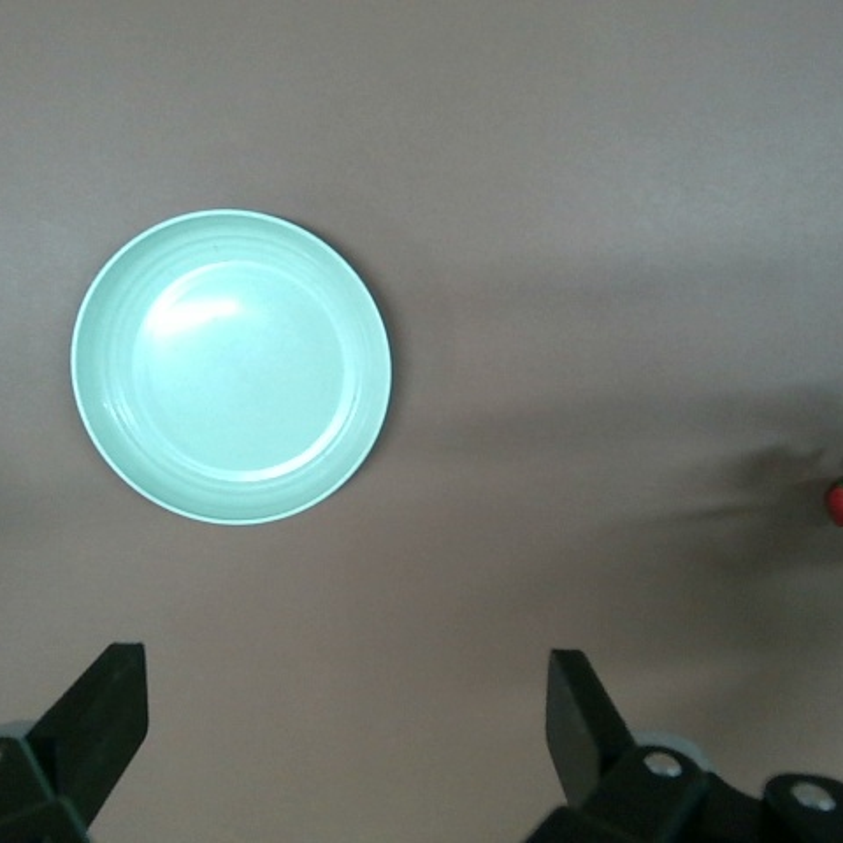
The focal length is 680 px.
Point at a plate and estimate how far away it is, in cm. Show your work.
Position in the image: (232, 352)
Endpoints: (72, 367), (390, 367)
Size in pixels = 390 - 72 = 318 px
Actual size ≈ 19.9 cm
Distance from the camera = focal length × actual size / size in pixels = 680 × 19.9 / 318 = 42.6 cm
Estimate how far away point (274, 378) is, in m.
0.45
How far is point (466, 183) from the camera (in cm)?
43.6
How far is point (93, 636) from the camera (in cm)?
48.5
